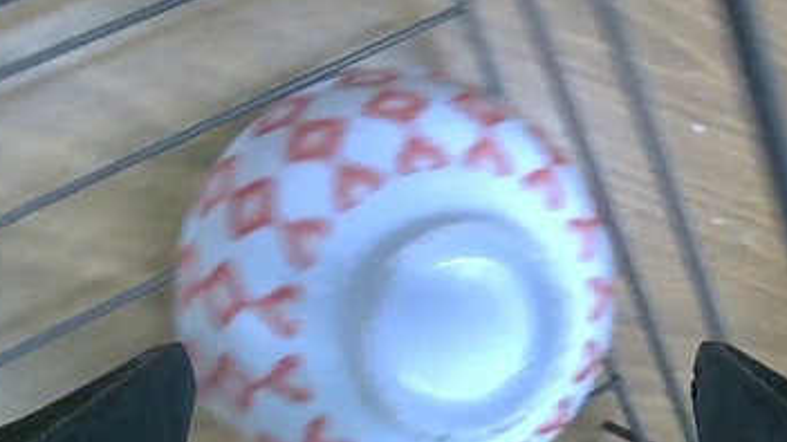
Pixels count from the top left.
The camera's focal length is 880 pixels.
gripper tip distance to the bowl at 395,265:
3.6 cm
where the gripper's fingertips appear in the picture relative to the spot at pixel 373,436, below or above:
above
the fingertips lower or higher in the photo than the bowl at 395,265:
lower
